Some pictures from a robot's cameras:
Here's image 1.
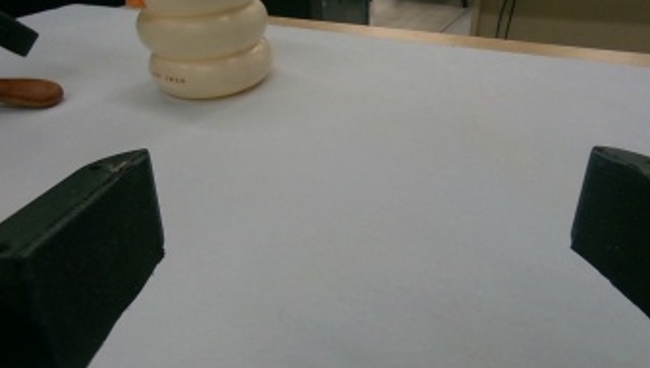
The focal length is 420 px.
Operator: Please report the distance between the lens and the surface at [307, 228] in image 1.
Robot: ~0.209 m
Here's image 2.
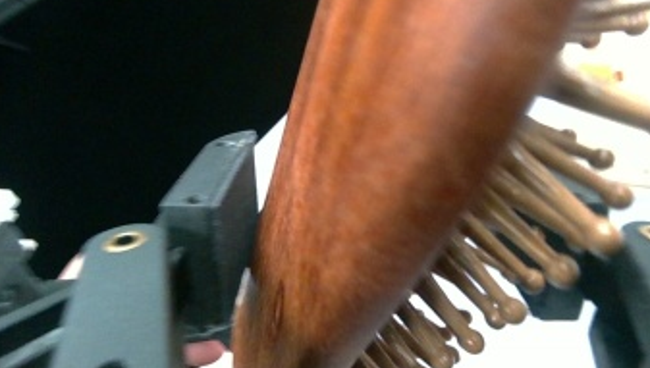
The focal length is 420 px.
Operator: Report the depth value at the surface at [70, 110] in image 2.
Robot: ~1.017 m
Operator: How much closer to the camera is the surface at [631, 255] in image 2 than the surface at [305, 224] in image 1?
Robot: 0.146 m
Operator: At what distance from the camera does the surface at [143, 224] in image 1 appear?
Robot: ~0.080 m
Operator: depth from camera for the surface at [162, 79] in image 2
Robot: ~1.105 m
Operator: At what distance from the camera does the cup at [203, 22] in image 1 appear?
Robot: ~0.302 m
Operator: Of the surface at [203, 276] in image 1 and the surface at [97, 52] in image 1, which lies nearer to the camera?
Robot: the surface at [203, 276] in image 1
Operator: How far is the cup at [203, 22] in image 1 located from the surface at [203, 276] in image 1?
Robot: ~0.198 m
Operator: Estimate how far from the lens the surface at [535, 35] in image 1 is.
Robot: ~1.394 m
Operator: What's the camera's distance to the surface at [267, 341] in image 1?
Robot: ~0.160 m
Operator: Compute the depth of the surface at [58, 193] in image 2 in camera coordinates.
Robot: ~1.058 m
